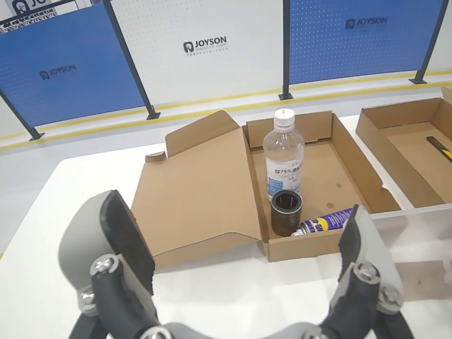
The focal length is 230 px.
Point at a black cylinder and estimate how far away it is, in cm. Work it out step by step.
Pixel: (287, 203)
Edge pixels: (271, 213), (300, 213)
Size in the image = 300 - 271 = 29 px
Real size ~ 4.6 cm
Distance = focal length * real size / size in the image = 230 * 4.6 / 29 = 36.5 cm
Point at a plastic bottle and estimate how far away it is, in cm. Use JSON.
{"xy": [282, 145], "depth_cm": 34.2}
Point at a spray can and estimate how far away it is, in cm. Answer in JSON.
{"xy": [335, 220], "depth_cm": 35.7}
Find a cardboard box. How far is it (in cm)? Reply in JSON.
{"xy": [201, 201], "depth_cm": 41.9}
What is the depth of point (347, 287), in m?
0.079
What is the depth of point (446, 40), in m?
2.040
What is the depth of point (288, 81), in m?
2.320
